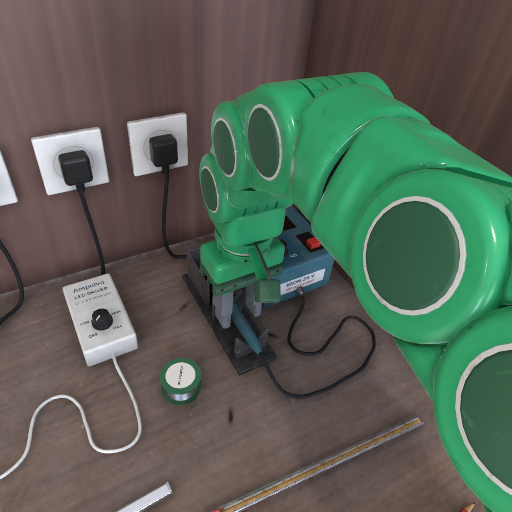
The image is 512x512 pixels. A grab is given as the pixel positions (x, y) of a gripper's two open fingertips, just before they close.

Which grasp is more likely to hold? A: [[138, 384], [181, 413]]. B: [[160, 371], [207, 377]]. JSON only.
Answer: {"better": "B", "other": "slips"}

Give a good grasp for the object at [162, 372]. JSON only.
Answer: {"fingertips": [[153, 387], [209, 381]]}

